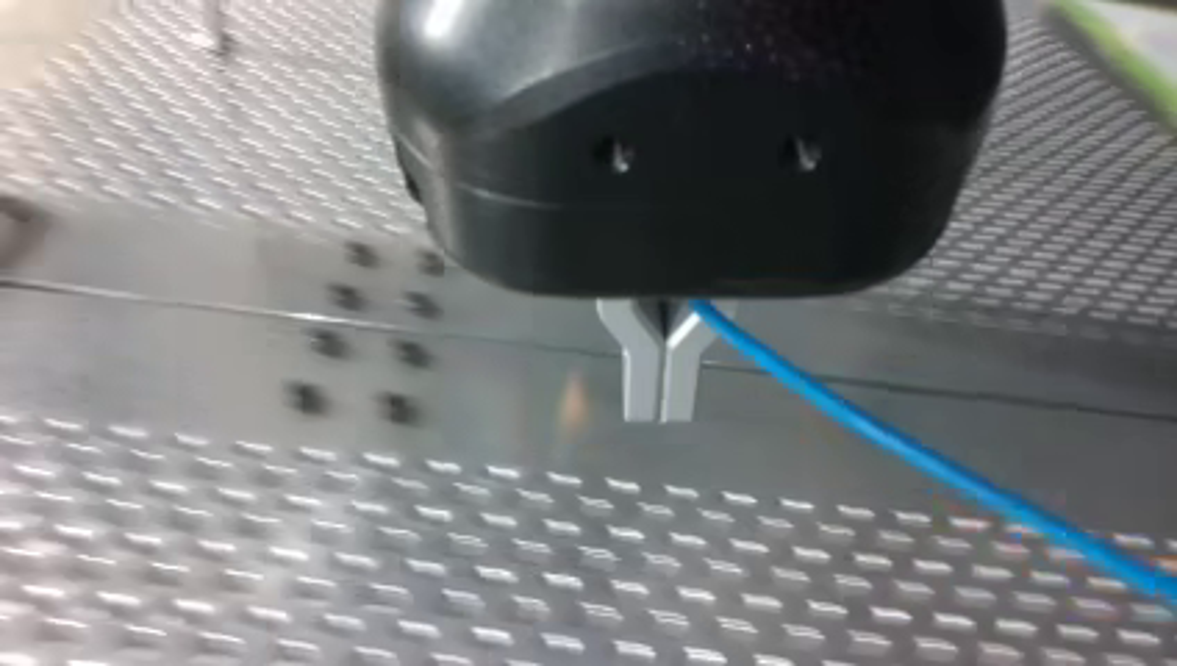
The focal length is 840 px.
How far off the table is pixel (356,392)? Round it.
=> approx. 0 cm
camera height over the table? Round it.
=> approx. 22 cm
